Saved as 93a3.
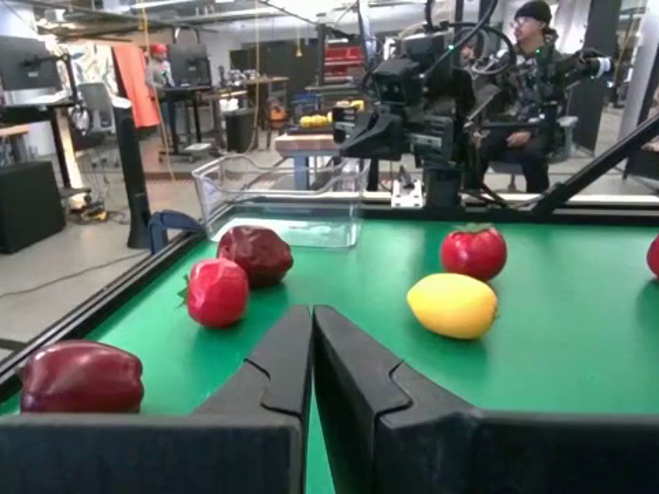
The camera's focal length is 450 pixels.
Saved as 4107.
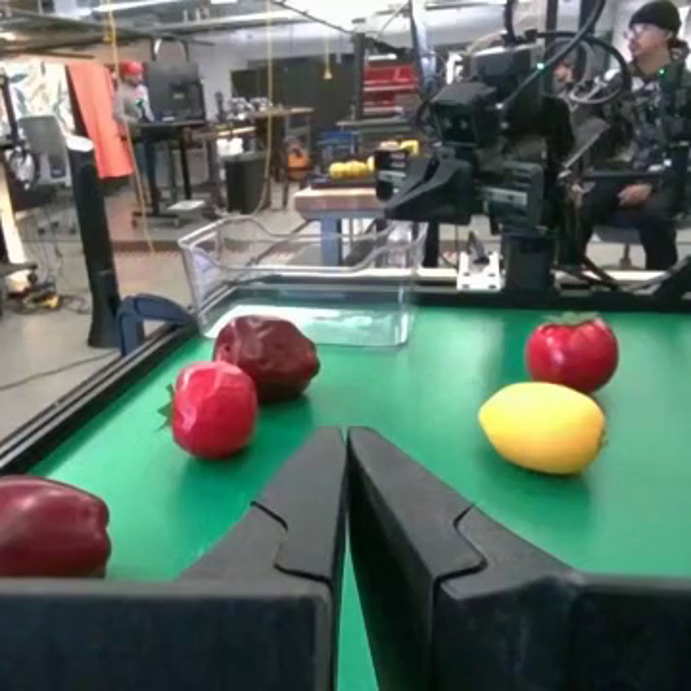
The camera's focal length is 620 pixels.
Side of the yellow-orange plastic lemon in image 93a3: right.
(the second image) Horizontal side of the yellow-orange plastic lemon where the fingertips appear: left
